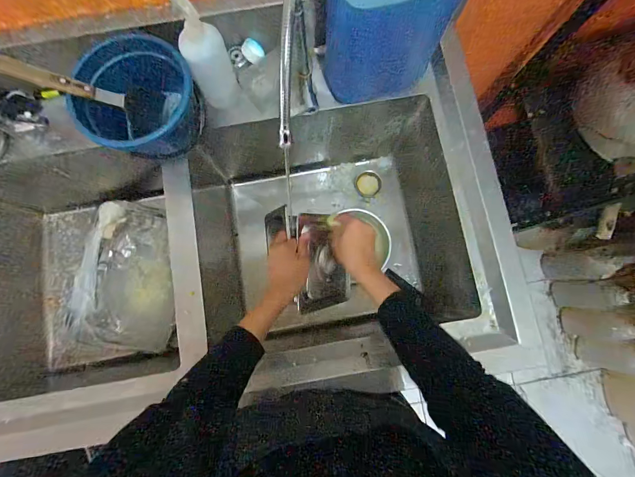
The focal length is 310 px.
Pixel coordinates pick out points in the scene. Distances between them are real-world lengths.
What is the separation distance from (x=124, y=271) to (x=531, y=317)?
5.287 feet

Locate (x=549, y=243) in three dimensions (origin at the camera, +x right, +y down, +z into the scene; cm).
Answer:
(97.0, 2.0, 129.1)

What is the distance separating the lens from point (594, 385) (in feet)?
4.01

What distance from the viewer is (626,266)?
105.3cm

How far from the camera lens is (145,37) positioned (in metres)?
0.52

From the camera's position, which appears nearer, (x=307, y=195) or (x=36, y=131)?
(x=36, y=131)

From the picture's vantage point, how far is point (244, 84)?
61.1 cm

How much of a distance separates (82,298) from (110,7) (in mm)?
669

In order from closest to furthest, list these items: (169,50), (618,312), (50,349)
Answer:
(169,50)
(50,349)
(618,312)

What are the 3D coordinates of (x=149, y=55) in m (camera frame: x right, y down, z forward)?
(-0.286, -0.312, 0.526)

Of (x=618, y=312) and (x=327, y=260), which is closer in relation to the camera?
(x=327, y=260)

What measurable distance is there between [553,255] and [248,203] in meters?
1.27

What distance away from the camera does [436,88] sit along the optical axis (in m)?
0.61

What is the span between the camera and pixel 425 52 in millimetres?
577

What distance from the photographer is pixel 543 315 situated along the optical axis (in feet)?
4.38

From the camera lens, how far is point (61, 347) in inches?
30.82

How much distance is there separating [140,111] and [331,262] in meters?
0.44

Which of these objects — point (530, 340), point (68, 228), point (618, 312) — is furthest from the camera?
point (530, 340)

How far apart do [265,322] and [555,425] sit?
154.2 cm

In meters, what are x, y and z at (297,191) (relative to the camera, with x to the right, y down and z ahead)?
(-0.060, -0.140, 0.914)

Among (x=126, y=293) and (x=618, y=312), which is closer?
(x=126, y=293)

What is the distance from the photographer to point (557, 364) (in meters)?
1.30

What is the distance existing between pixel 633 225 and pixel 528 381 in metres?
0.78
